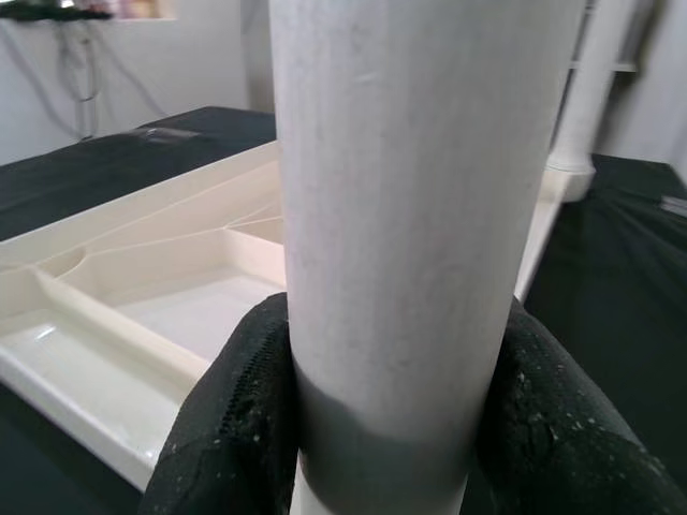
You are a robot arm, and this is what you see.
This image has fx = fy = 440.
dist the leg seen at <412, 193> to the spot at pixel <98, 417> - 19.3 centimetres.
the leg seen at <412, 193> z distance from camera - 5.2 centimetres.
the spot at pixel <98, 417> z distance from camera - 18.6 centimetres.
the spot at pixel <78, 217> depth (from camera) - 29.3 centimetres.
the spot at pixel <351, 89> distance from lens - 5.1 centimetres.
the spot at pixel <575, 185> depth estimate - 39.0 centimetres.
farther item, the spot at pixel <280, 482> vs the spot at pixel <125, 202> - The spot at pixel <125, 202>.
